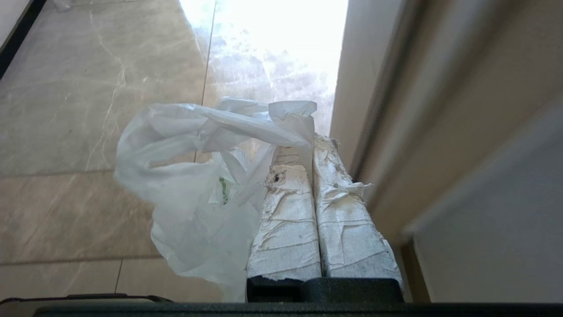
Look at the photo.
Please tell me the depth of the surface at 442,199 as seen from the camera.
Maybe 39.0 cm.
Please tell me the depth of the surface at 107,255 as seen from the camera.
Maybe 70.5 cm.
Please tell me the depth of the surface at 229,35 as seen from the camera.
Maybe 107.3 cm.
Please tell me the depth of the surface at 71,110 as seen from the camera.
Maybe 94.4 cm.
